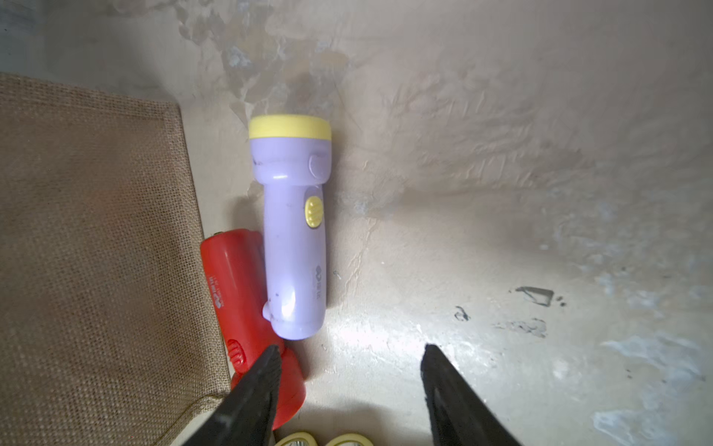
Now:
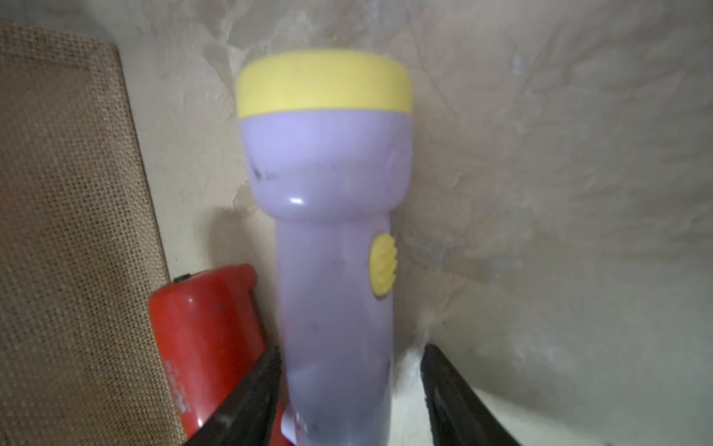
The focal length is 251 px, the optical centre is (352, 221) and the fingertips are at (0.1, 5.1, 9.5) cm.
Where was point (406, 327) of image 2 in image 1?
[349, 254]
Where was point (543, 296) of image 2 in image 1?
[413, 223]
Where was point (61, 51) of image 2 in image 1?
[150, 111]
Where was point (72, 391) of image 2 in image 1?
[149, 313]
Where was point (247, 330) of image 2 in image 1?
[256, 266]
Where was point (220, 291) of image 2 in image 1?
[240, 240]
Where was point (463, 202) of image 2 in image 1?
[370, 176]
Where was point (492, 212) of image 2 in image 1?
[384, 179]
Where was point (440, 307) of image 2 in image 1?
[365, 239]
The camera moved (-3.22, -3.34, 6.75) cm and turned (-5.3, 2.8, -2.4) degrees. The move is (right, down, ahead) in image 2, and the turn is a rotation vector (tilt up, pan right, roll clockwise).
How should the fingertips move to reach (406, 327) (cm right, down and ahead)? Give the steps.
Same point in image 1: (349, 254)
Lens distortion: small
Corrected for the turn = (349, 254) rotated by (5.3, -2.8, 2.4) degrees = (336, 230)
Shift in y = 230 - 327 = -97 px
Pixels from centre = 230 - 221 = 9 px
Depth = (focal length * move down - pixels from centre * move ahead) / shift = (251 * (-3.34) - 9 * 6.75) / (-97) = (-838.34 - 60.75) / (-97) = -899.09 / (-97) = 9.3 cm
Right of the camera ~ 2.0 cm
Down from the camera ~ 3.7 cm
Offset = (right, down, depth) - fingertips = (2.0, 3.7, 9.3) - (0.1, 5.1, 9.5) = (1.9, -1.4, -0.2) cm
Between the fingers? maybe
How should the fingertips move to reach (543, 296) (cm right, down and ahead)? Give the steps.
Same point in image 1: (413, 223)
Lens distortion: small
Corrected for the turn = (413, 223) rotated by (5.3, -2.8, 2.4) degrees = (401, 202)
Shift in x = 401 - 543 = -142 px
Pixels from centre = 401 - 352 = 49 px
Depth = (focal length * move right - pixels from centre * move ahead) / shift = (251 * (-3.22) - 49 * 6.75) / (-142) = (-808.22 - 330.75) / (-142) = -1138.97 / (-142) = 8.0 cm
Right of the camera ~ 6.1 cm
Down from the camera ~ 2.2 cm
Offset = (right, down, depth) - fingertips = (6.1, 2.2, 8.0) - (0.1, 5.1, 9.5) = (6.0, -2.9, -1.5) cm
Between the fingers? no
